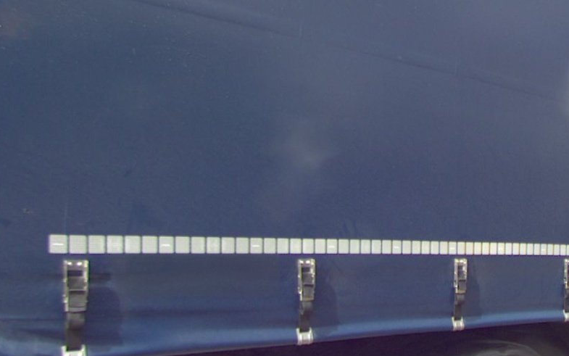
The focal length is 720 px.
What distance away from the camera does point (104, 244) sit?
7.25ft

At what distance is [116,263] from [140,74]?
0.57 metres

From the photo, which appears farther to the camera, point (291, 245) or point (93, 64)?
point (291, 245)

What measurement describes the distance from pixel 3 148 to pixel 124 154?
1.06ft

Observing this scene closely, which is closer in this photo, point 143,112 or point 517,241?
point 143,112

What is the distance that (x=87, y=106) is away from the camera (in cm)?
226

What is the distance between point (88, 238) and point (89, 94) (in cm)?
41

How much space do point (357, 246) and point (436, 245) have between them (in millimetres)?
388

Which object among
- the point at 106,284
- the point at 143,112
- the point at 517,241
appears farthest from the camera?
the point at 517,241

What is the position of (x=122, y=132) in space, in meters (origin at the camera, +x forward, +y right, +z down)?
(2.27, -0.48, -0.12)

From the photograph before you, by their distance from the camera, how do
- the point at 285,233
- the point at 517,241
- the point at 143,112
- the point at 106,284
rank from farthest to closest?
the point at 517,241, the point at 285,233, the point at 143,112, the point at 106,284

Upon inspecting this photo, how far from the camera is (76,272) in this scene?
220 cm

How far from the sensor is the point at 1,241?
84.7 inches

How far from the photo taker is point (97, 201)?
225 centimetres

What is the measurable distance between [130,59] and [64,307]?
2.43 ft

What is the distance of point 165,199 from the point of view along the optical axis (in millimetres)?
2342

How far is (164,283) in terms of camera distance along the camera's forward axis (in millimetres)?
2294

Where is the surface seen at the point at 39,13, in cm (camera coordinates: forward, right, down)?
(234, -72, -47)

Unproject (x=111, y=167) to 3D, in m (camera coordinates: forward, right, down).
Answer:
(2.27, -0.51, -0.02)

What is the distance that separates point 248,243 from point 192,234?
0.19 metres

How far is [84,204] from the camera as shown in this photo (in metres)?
2.22

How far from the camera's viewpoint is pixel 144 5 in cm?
237
